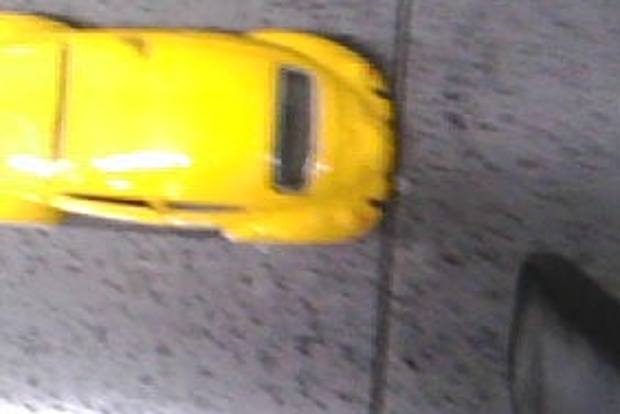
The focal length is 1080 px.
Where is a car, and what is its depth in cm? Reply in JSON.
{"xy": [253, 135], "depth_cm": 22.1}
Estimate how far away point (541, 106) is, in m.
0.252
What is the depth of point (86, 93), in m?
0.226
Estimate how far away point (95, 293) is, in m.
0.253
